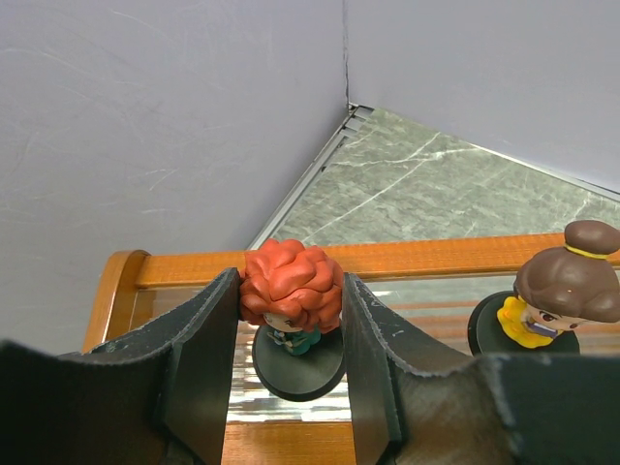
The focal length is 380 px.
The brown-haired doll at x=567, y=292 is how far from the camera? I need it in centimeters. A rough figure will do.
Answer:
13
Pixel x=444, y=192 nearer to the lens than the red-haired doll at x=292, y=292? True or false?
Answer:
False
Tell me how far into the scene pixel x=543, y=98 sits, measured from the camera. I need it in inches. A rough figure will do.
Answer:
19
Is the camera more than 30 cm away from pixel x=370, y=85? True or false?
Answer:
True
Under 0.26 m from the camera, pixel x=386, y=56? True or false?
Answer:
False
